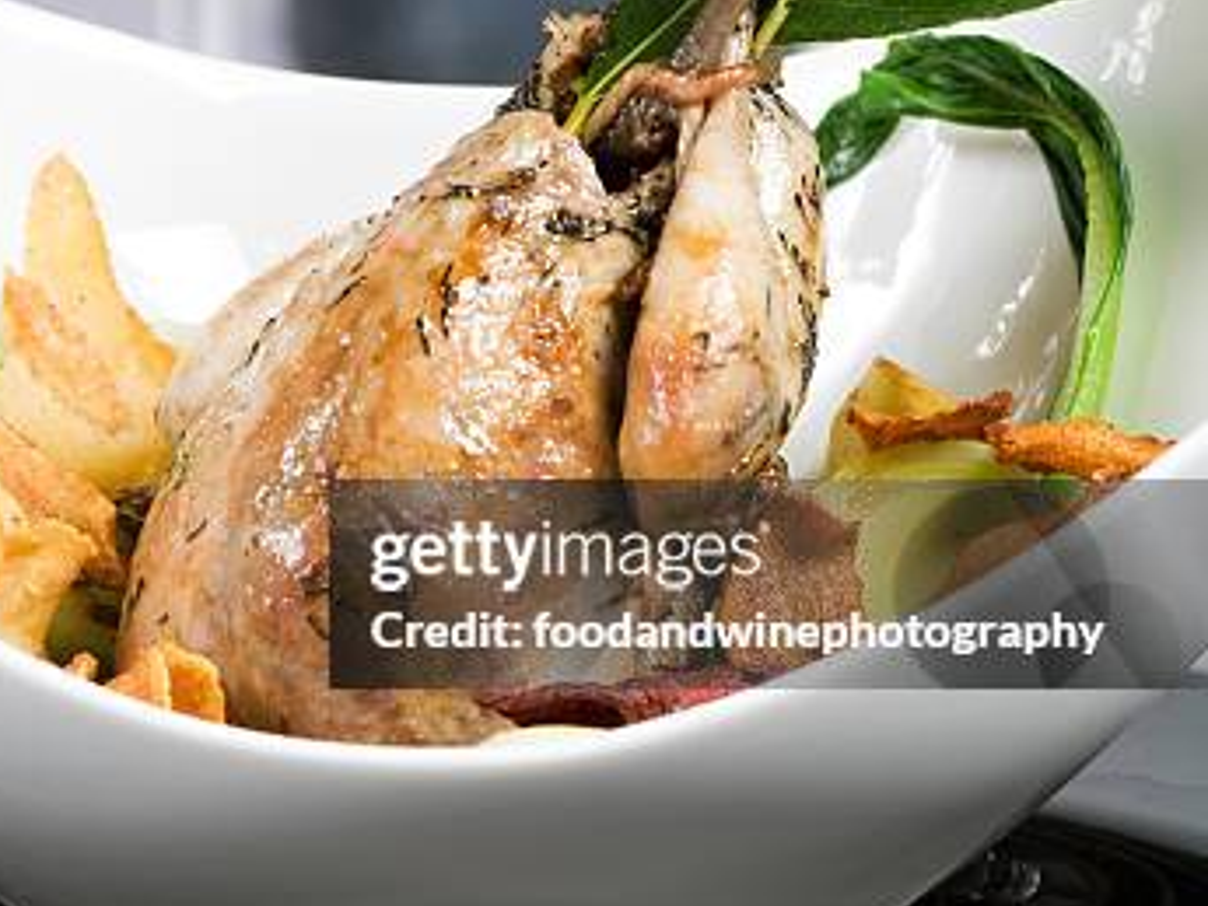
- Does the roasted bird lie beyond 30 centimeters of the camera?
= yep
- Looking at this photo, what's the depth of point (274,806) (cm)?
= 50.1
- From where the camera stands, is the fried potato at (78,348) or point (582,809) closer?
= point (582,809)
